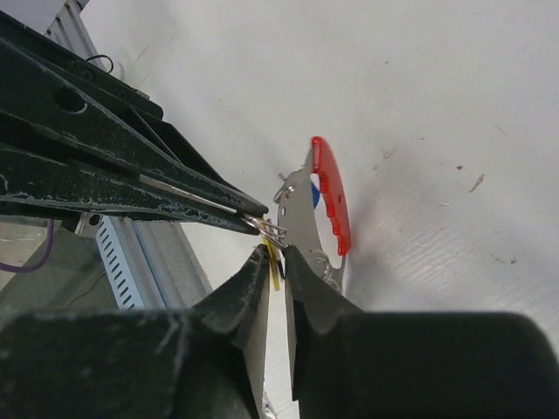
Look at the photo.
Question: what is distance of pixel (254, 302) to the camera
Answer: ~3.4 in

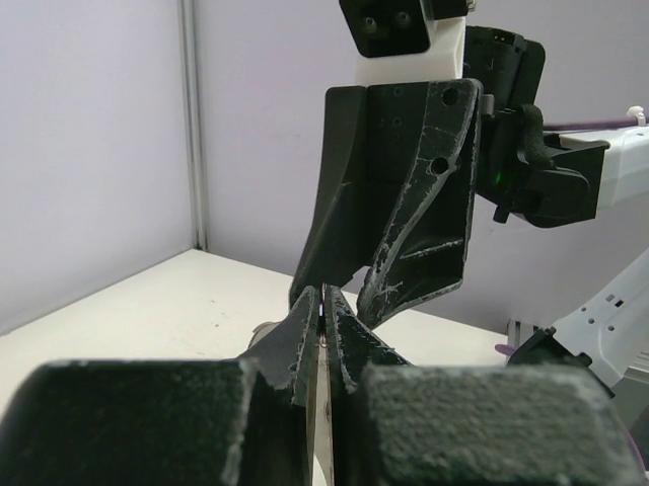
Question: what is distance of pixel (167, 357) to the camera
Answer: ~22.7 in

